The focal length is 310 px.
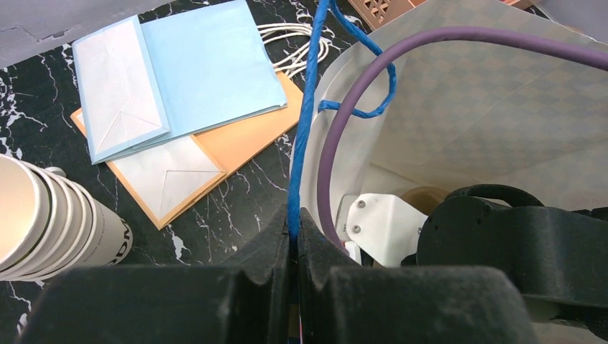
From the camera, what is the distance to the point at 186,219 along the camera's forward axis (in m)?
0.39

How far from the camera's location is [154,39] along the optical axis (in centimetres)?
45.7

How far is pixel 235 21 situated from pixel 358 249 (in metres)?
0.41

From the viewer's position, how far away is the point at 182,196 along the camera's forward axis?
38.9cm

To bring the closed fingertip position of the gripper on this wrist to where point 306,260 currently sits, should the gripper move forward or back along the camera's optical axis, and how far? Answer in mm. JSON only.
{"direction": "back", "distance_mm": 67}

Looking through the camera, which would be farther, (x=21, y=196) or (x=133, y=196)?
(x=133, y=196)

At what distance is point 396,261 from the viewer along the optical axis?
0.21 m

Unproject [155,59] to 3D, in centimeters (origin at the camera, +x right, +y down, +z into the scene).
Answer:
(-20.5, -16.7, 44.3)

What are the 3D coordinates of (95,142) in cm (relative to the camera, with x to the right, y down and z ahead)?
(-26.2, -4.1, 39.5)

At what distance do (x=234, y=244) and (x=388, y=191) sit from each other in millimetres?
212

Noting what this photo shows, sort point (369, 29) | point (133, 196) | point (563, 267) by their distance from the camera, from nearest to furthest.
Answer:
point (563, 267), point (133, 196), point (369, 29)

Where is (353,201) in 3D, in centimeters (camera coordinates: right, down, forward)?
(4.1, 2.0, 23.1)

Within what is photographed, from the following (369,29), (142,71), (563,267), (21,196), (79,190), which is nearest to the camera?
(563,267)

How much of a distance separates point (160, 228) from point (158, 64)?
23.5 centimetres

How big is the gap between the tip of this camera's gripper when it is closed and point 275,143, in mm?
287

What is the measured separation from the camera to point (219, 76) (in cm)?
43.8

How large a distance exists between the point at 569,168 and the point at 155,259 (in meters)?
0.42

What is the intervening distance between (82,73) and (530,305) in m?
0.54

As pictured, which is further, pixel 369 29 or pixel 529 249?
pixel 369 29

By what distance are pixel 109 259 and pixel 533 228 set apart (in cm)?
36.5

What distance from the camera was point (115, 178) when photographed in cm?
39.5

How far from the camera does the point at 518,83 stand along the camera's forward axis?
8.36 inches

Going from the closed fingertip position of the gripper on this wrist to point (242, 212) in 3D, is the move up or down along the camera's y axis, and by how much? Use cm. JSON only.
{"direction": "down", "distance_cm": 3.0}

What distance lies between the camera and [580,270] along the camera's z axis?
10.9 centimetres

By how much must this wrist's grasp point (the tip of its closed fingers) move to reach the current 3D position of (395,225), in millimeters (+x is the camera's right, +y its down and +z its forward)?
(68, 16, 60)

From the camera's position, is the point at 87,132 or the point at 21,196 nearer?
the point at 21,196

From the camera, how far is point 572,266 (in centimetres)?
10.8
